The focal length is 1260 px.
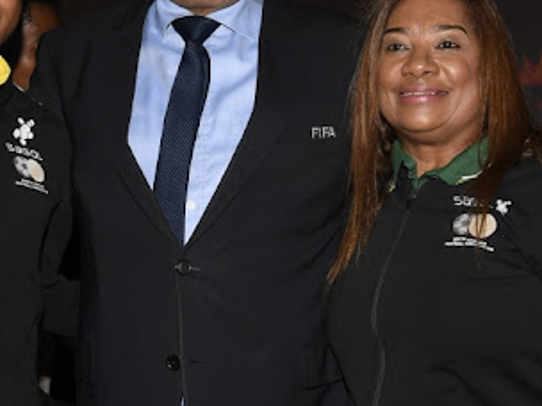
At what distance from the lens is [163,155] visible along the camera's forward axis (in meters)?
2.08

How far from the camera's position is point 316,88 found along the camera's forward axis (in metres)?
2.14

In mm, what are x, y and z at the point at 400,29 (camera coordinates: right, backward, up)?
(211, -2106, 285)

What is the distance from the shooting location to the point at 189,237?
2.02 m

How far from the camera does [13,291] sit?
6.16 ft

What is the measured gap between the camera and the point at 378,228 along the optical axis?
2.06 meters

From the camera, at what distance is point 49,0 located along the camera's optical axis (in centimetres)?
443

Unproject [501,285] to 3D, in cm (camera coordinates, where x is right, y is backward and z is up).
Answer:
(35, -192, -13)

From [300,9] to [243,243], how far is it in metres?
0.48

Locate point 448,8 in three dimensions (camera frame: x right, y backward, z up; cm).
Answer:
(29, -210, 32)

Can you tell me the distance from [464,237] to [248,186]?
0.35 metres

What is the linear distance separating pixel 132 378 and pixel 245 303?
0.73 ft

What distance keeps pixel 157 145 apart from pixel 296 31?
32 centimetres

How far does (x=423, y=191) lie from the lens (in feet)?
6.73

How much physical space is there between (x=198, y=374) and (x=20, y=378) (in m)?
0.29

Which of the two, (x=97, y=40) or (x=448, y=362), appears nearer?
(x=448, y=362)

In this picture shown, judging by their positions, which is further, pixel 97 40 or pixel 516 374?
pixel 97 40

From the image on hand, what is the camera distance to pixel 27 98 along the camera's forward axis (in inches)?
82.3

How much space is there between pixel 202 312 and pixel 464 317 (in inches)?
16.1

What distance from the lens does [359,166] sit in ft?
6.85
